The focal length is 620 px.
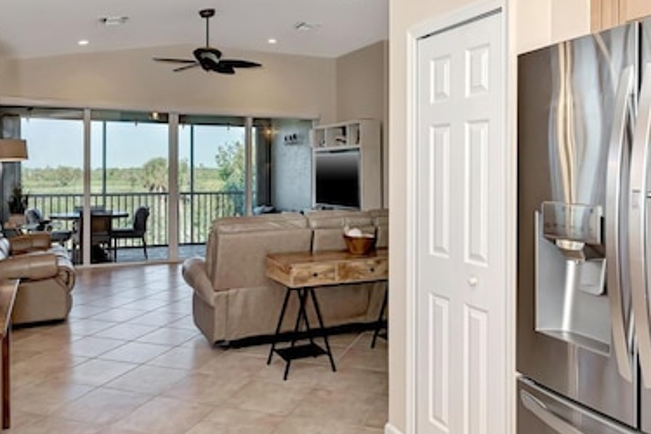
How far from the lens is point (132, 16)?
6448 mm

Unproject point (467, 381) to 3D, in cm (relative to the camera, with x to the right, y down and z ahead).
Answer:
(59, 68, 264)

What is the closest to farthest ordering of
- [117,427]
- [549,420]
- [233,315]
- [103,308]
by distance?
[549,420] → [117,427] → [233,315] → [103,308]

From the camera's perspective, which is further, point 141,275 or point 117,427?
point 141,275

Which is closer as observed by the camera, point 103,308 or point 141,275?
point 103,308

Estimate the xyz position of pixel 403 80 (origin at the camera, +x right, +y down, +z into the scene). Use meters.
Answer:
(0.39, -0.68, 3.02)

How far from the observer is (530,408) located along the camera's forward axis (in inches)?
81.6

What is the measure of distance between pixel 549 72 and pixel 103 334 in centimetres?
436

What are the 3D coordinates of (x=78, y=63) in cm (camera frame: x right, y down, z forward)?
(-323, -202, 797)

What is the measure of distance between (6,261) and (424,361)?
12.6ft

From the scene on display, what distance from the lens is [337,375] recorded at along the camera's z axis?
4.14 meters

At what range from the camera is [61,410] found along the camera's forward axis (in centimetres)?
358

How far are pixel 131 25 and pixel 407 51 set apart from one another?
192 inches

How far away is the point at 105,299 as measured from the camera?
6485mm

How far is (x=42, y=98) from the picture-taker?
780cm

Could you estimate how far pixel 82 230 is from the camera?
8.23 metres

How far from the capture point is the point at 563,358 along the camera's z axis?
1905mm

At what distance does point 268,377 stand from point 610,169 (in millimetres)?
2938

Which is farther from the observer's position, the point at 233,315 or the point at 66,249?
the point at 66,249

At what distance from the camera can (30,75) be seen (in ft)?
25.5

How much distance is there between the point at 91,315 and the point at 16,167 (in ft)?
10.4

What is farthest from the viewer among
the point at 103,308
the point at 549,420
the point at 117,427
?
the point at 103,308

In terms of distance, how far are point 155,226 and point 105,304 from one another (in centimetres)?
264
